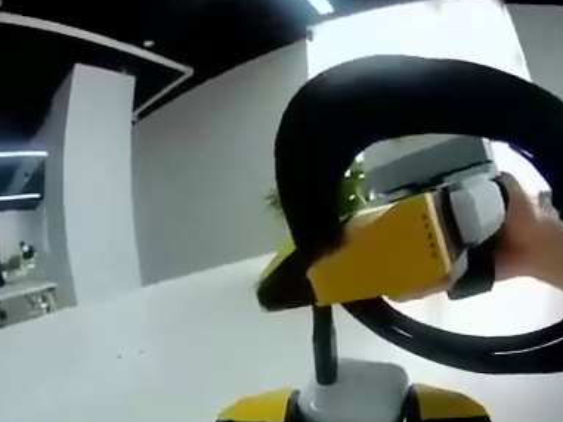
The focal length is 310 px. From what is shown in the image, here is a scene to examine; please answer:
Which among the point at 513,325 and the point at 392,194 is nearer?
the point at 392,194

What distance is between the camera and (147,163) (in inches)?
124.49

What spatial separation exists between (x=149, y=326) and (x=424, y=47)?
2421 millimetres

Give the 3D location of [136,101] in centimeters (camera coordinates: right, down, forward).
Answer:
(-167.5, -124.9, 309.4)

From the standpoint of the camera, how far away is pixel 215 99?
8.990ft

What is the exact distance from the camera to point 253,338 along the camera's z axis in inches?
14.98

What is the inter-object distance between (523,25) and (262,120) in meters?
2.29

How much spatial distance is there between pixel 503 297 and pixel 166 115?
3.32 m

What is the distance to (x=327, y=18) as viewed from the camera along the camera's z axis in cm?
231.2

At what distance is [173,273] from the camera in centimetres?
295.6

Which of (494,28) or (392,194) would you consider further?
(494,28)

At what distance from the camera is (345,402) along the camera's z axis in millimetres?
86

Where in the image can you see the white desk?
(50, 390)

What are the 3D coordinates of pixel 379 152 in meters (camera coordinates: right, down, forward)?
(0.054, -0.034, 0.169)

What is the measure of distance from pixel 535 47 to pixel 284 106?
207.3 cm

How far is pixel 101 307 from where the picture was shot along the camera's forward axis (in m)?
0.65

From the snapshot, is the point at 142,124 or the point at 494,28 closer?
the point at 494,28

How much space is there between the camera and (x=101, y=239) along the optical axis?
2314 millimetres
